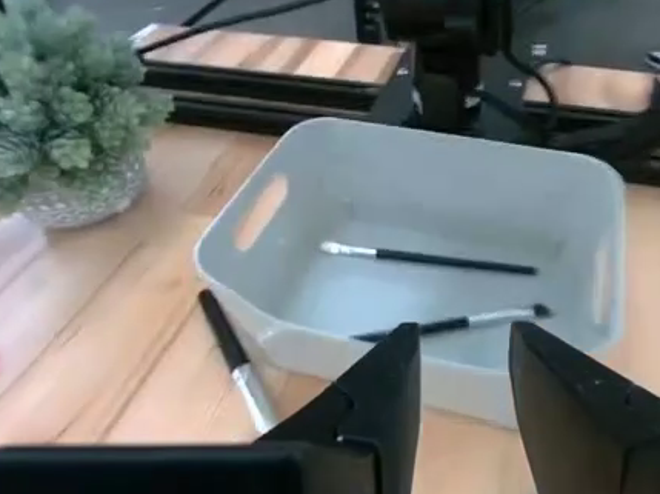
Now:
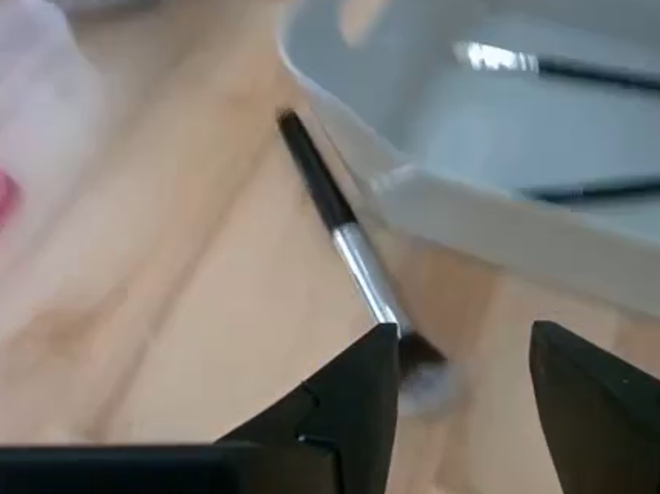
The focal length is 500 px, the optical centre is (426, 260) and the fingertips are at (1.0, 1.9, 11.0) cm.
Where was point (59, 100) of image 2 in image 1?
[33, 291]
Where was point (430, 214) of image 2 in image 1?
[293, 353]
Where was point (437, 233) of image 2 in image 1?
[304, 366]
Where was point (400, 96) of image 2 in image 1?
[282, 277]
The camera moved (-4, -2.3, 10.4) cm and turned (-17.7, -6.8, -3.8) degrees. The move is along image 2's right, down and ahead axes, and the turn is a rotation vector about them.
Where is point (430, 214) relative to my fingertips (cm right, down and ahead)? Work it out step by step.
In image 1: (293, 353)
Lens distortion: small
Corrected for the turn = (293, 353) rotated by (17.7, 6.8, 3.8) degrees = (355, 190)
Parallax in x = 355 - 430 = -75 px
Pixels from centre = 355 - 426 = -71 px
Depth = (focal length * move right - pixels from centre * move ahead) / parallax = (500 * (-4) - (-71) * 10.4) / (-75) = (-2000 - (-738.4)) / (-75) = -1261.6 / (-75) = 16.8 cm
Right of the camera = (x - centre x) * depth / focal length = (430 - 426) * 16.8 / 500 = 0.1 cm
Down from the camera = (y - centre y) * depth / focal length = (214 - 260) * 16.8 / 500 = -1.5 cm
From the fingertips = (right, down, depth) - fingertips = (0.1, -1.5, 16.8) - (1.0, 1.9, 11.0) = (-0.9, -3.4, 5.8) cm
Would closing now pinch that exact spot? no
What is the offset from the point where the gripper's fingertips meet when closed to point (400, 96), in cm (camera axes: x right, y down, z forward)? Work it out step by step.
In image 1: (282, 277)
Lens distortion: small
Corrected for the turn = (282, 277) rotated by (17.7, 6.8, 3.8) degrees = (345, 113)
Parallax in x = 345 - 400 = -55 px
Pixels from centre = 345 - 426 = -81 px
Depth = (focal length * move right - pixels from centre * move ahead) / parallax = (500 * (-4) - (-81) * 10.4) / (-55) = (-2000 - (-842.4)) / (-55) = -1157.6 / (-55) = 21.0 cm
Right of the camera = (x - centre x) * depth / focal length = (400 - 426) * 21.0 / 500 = -1.1 cm
Down from the camera = (y - centre y) * depth / focal length = (96 - 260) * 21.0 / 500 = -6.9 cm
From the fingertips = (right, down, depth) - fingertips = (-1.1, -6.9, 21.0) - (1.0, 1.9, 11.0) = (-2.1, -8.8, 10.0) cm
Would closing now pinch that exact spot? no
